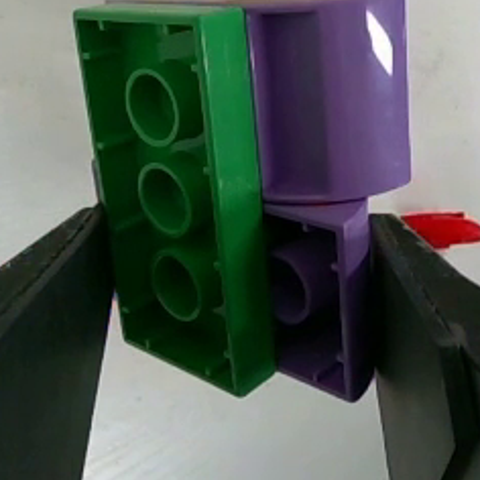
length the green brick at [167, 70] please
=> around 6.3cm
check: width of the purple brick at [316, 243] < 3cm?
=> yes
How much distance lies between the purple brick at [316, 243] and the green brick at [167, 70], point to point?
=> around 3.7cm
